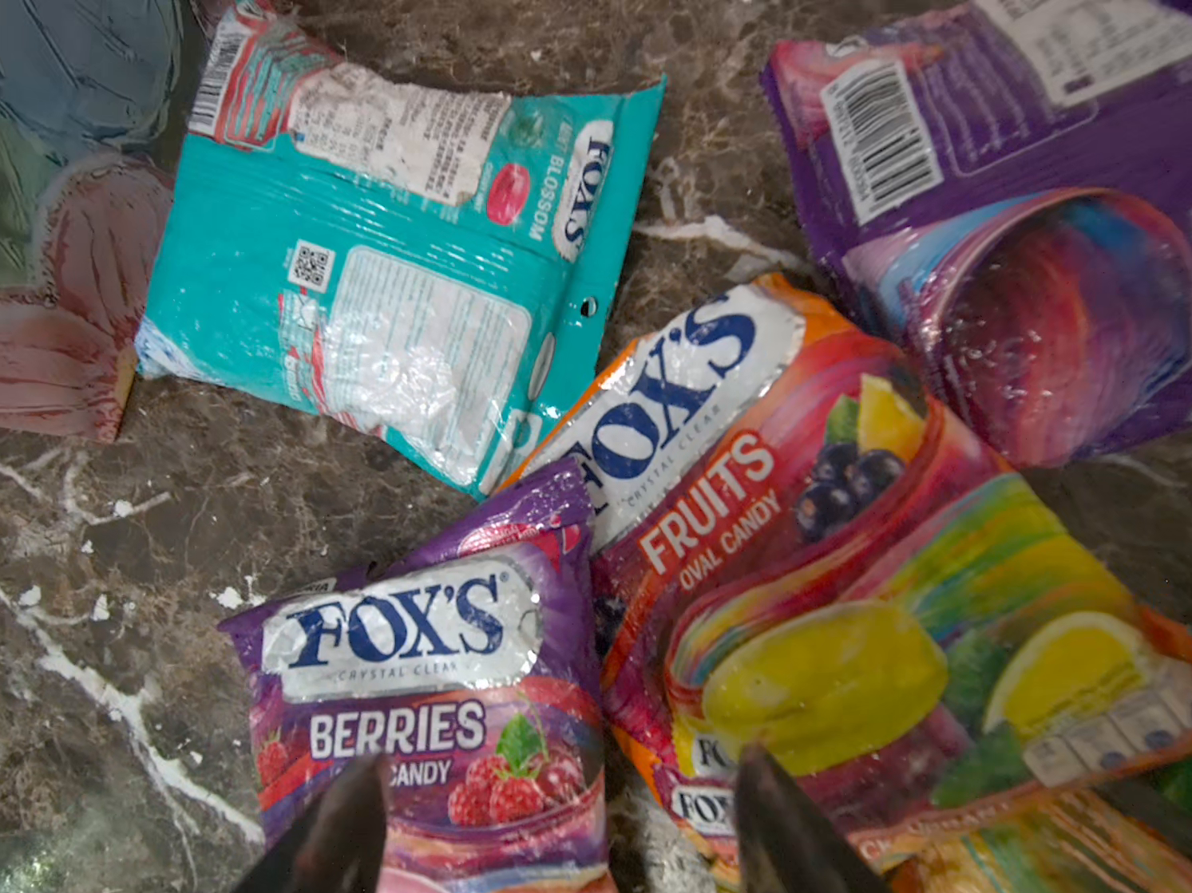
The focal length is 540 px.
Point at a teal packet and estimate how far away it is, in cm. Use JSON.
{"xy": [387, 277], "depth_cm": 16.3}
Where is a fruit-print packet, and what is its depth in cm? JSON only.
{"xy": [850, 600], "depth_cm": 11.6}
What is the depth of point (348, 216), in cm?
16.2
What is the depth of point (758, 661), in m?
0.125
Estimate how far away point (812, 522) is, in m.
0.118
